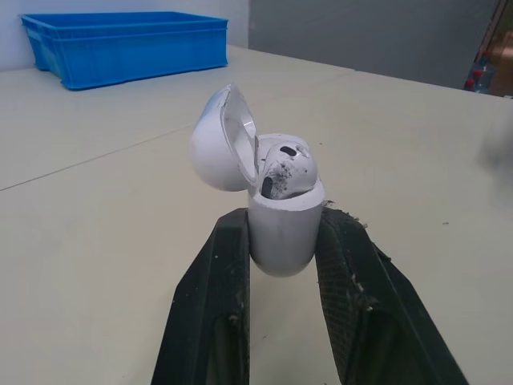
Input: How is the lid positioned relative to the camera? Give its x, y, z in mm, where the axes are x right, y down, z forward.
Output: (-8, -11, 75)
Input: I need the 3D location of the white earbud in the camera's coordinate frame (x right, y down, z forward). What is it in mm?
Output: (8, -4, 76)
